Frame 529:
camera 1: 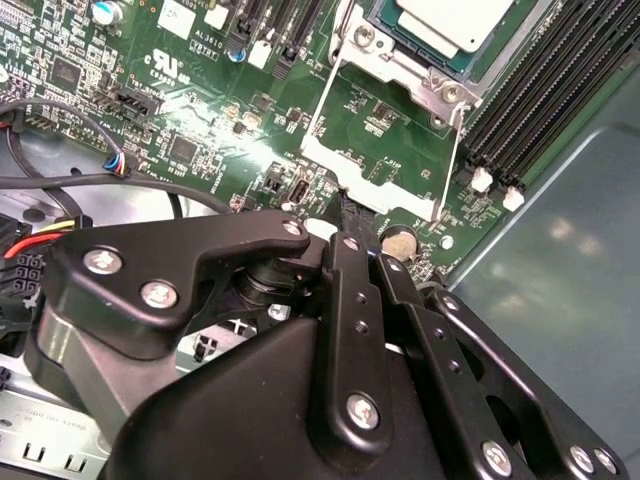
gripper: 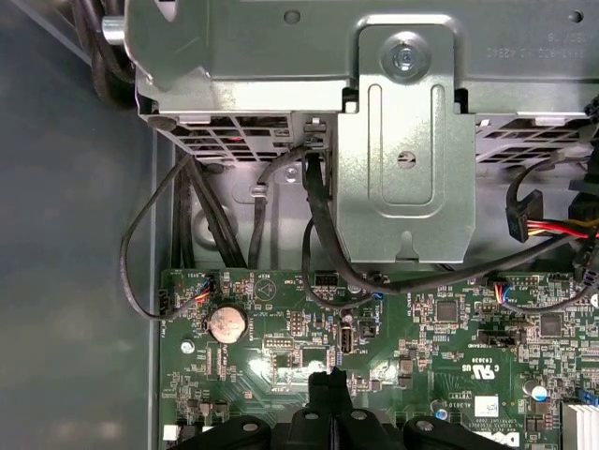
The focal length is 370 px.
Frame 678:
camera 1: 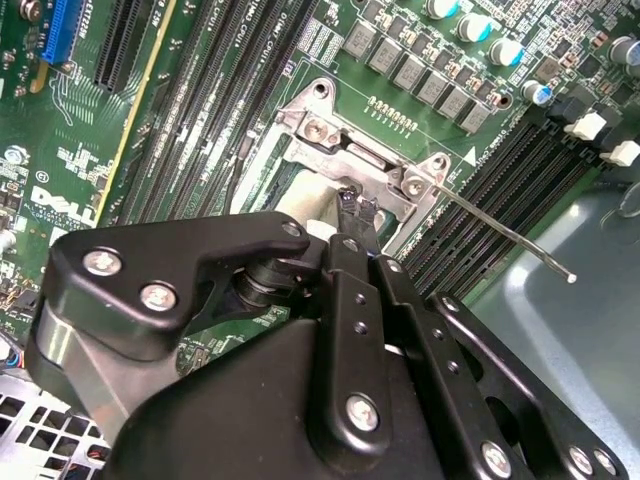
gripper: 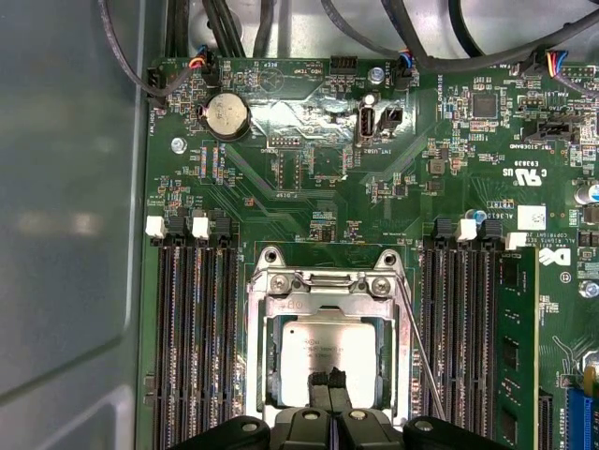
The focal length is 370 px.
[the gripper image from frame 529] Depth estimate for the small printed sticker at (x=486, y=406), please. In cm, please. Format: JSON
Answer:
{"estimate_cm": 20.5}
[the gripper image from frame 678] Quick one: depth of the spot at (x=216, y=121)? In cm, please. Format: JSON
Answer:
{"estimate_cm": 17.3}
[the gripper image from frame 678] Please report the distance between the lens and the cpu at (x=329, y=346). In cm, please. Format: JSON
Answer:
{"estimate_cm": 16.6}
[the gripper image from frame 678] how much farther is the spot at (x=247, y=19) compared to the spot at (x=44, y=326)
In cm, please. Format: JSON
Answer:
{"estimate_cm": 8.1}
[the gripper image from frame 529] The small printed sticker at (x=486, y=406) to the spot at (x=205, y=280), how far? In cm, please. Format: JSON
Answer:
{"estimate_cm": 17.0}
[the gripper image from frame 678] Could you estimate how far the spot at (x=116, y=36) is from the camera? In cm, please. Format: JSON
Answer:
{"estimate_cm": 14.5}
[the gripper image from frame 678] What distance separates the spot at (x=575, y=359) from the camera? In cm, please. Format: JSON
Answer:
{"estimate_cm": 17.0}
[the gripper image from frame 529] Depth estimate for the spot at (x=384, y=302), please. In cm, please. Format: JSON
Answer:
{"estimate_cm": 20.9}
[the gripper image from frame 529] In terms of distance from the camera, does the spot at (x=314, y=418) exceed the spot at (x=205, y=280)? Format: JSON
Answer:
{"estimate": false}
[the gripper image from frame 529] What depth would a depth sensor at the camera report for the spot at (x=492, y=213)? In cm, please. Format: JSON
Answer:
{"estimate_cm": 22.2}
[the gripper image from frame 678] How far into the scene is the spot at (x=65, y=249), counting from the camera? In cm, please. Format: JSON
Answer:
{"estimate_cm": 12.7}
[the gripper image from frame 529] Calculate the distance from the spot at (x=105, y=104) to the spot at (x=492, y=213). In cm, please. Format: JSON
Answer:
{"estimate_cm": 21.5}
